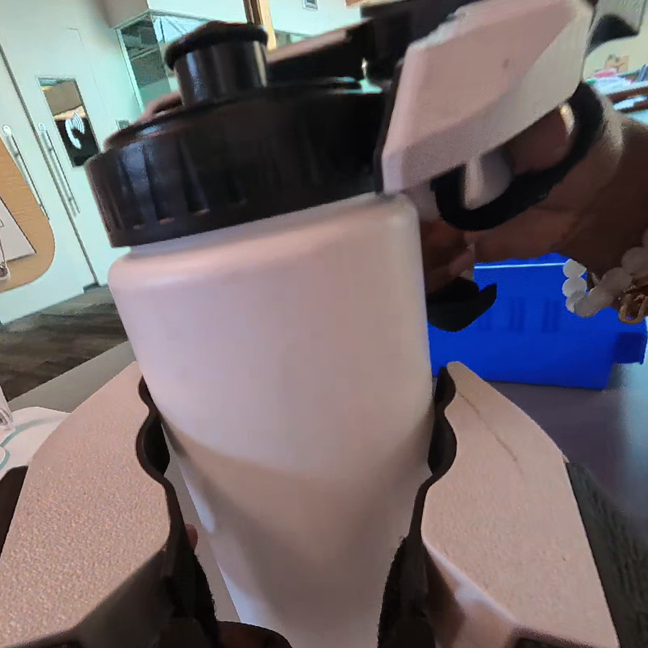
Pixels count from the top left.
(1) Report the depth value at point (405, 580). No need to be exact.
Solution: 7 centimetres
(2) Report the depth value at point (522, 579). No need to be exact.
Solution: 6 centimetres
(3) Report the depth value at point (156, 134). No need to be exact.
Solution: 7 centimetres
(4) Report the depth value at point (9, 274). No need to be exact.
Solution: 37 centimetres
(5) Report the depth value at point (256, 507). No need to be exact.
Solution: 9 centimetres
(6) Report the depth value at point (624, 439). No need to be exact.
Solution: 29 centimetres
